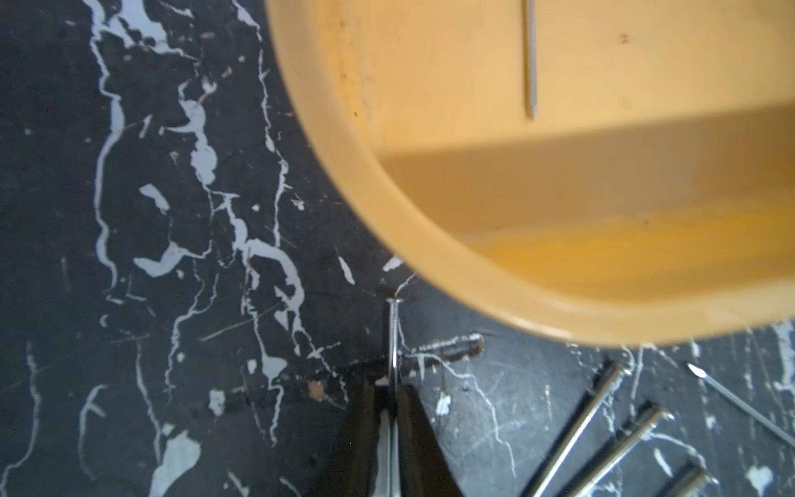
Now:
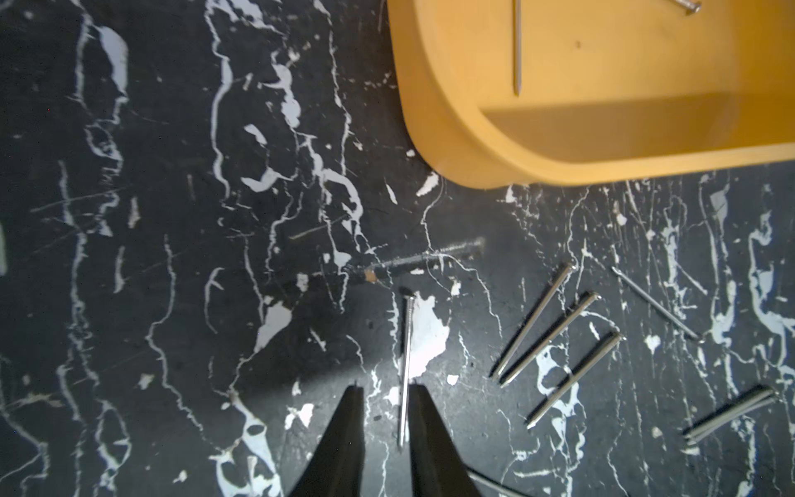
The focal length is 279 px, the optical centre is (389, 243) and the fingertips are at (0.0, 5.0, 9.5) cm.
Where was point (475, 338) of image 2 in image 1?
[473, 479]
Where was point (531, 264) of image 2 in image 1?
[560, 363]
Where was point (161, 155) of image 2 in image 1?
[26, 234]
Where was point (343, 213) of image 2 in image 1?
[275, 300]
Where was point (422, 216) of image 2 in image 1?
[392, 300]
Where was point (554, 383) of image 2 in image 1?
out of view
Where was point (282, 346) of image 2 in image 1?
[186, 495]
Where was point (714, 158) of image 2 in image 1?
out of view
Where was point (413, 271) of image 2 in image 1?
[379, 380]
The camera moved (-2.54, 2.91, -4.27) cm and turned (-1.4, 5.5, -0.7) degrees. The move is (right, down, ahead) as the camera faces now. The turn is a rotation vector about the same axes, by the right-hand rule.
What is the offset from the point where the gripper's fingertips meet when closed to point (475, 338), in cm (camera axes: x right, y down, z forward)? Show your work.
Same point in image 1: (473, 479)
Lens distortion: small
Without the rotation = (473, 479) rotated by (1.4, -5.5, 0.7) degrees = (440, 463)
Parallax in y = 463 − 338 = 125 px
Pixels from centre = 463 − 243 = 220 px
Depth = (focal length × move down − pixels from centre × move ahead) ÷ parallax = (279 × 2.91 − 220 × (-4.27)) ÷ 125 = (811.89 − (-939.4)) ÷ 125 = 1751.29 ÷ 125 = 14.0 cm
Right of the camera ≈ 4.3 cm
Down from the camera ≈ 4.5 cm
Offset = (right, down, depth) − fingertips = (4.3, 4.5, 14.0) − (0.0, 5.0, 9.5) = (4.3, -0.5, 4.5) cm
Is that point where the fingertips would close? no
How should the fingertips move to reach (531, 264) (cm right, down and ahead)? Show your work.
Same point in image 1: (560, 363)
Lens distortion: small
Without the rotation = (560, 363) rotated by (1.4, -5.5, 0.7) degrees = (522, 351)
Parallax in y = 351 − 264 = 87 px
Pixels from centre = 351 − 243 = 108 px
Depth = (focal length × move down − pixels from centre × move ahead) ÷ parallax = (279 × 2.91 − 108 × (-4.27)) ÷ 87 = (811.89 − (-461.16)) ÷ 87 = 1273.05 ÷ 87 = 14.6 cm
Right of the camera = (x − centre x) × depth ÷ focal length = (531 − 389) × 14.6 ÷ 279 = 7.4 cm
Down from the camera = (y − centre y) × depth ÷ focal length = (264 − 243) × 14.6 ÷ 279 = 1.1 cm
Offset = (right, down, depth) − fingertips = (7.4, 1.1, 14.6) − (0.0, 5.0, 9.5) = (7.4, -3.9, 5.1) cm
Is that point where the fingertips would close? no
